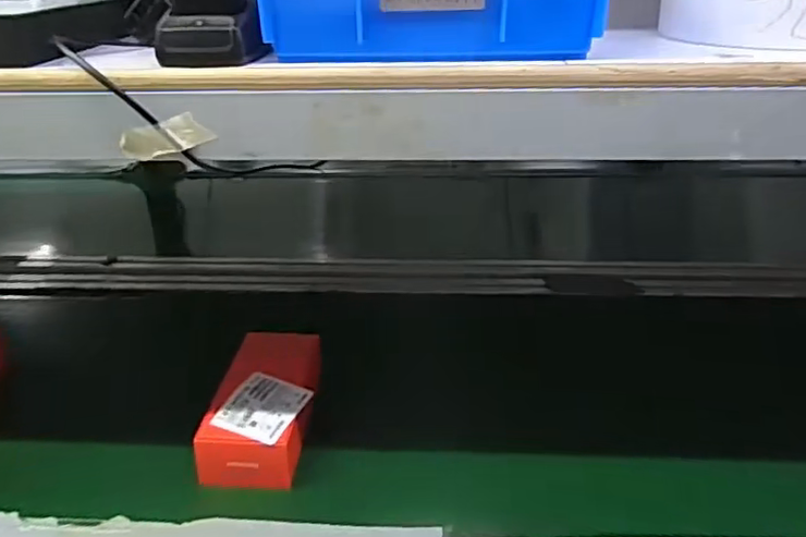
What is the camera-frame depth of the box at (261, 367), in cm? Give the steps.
Edges: (276, 332), (236, 489)
True size parallel to the image plane ~ 17.4 cm
Size in pixels = sqrt((276 - 236)**2 + (489 - 332)**2) = 162 px
Focal length ~ 640 px
Depth = focal length * true size / size in pixels = 640 * 17.4 / 162 = 68.7 cm
